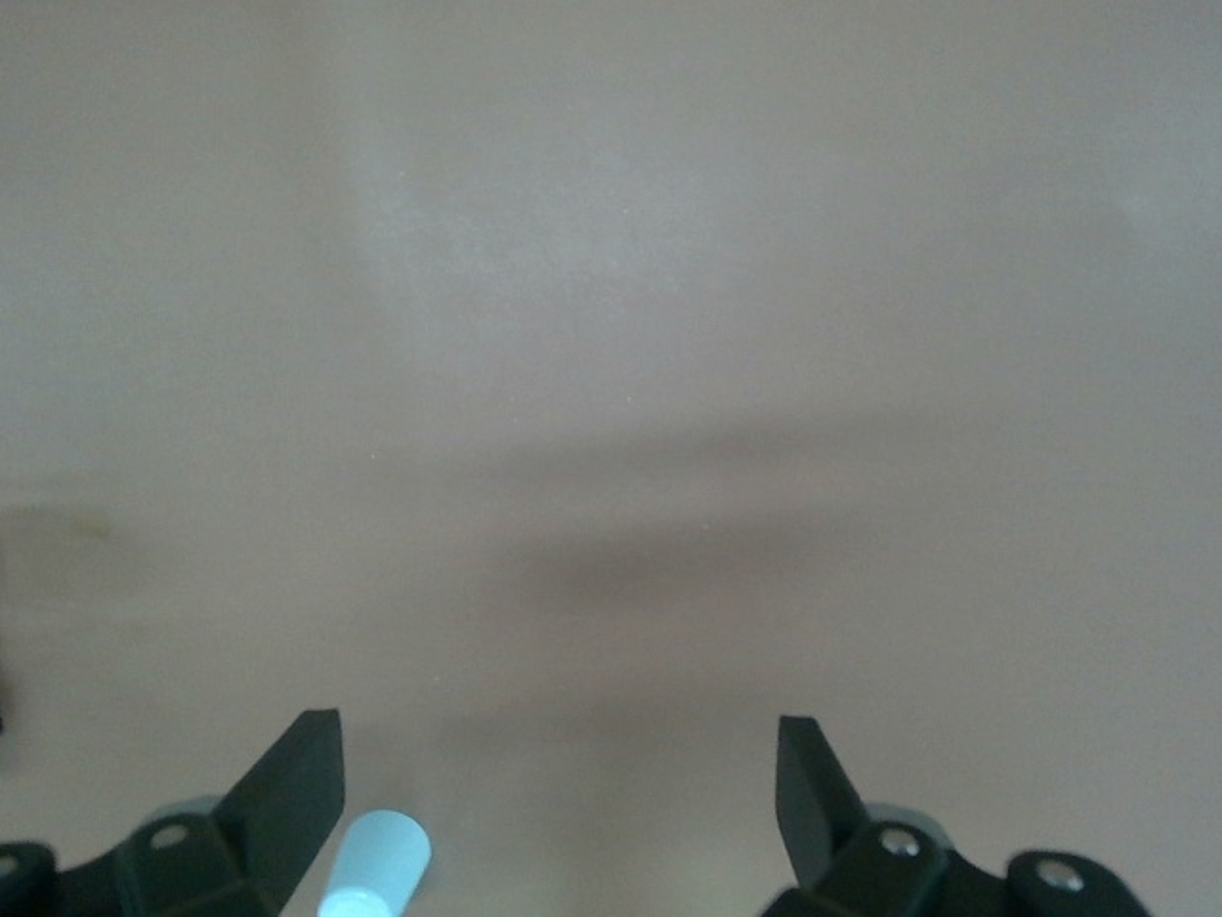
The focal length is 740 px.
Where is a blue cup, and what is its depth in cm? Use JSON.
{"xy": [371, 866], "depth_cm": 57.6}
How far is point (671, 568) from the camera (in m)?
0.59
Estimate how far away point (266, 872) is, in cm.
11.5
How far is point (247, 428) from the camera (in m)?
0.57
